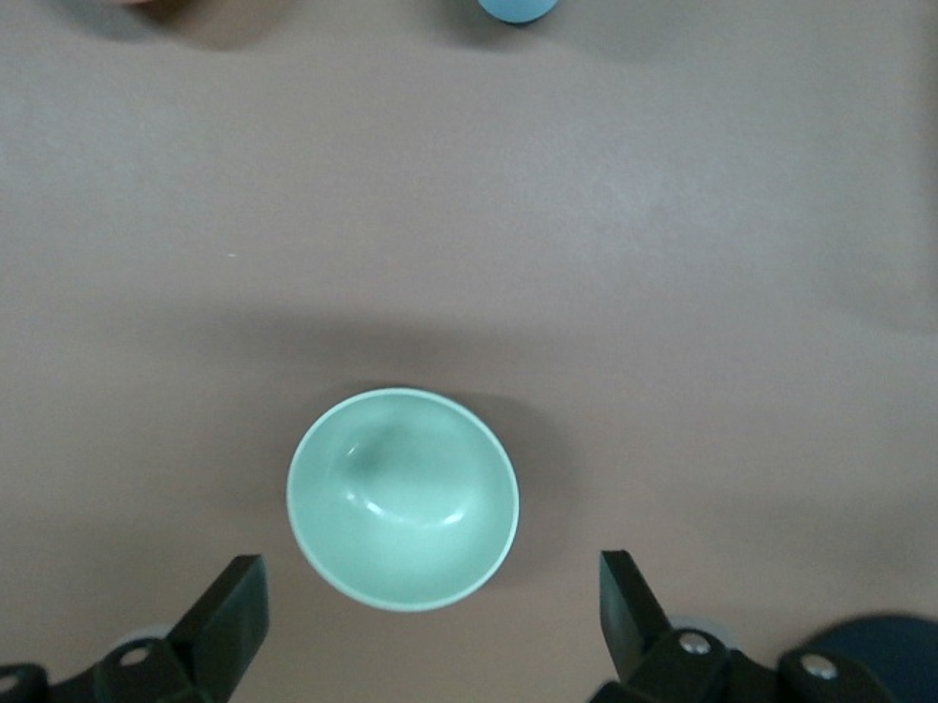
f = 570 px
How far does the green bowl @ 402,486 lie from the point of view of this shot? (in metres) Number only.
0.376
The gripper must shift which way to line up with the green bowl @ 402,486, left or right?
left
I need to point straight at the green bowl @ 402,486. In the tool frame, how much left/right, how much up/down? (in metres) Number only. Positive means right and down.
(-0.034, 0.053)
